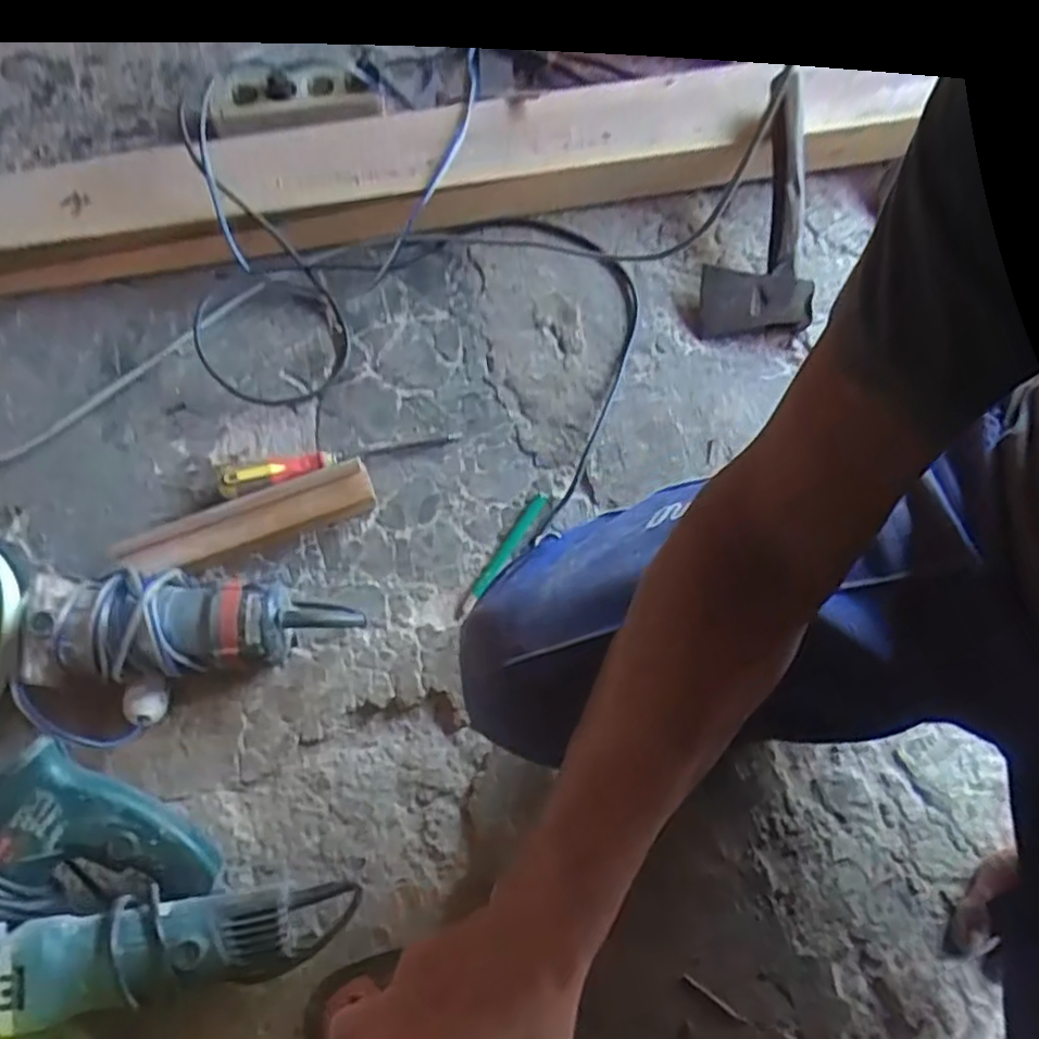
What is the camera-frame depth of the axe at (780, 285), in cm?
82.8
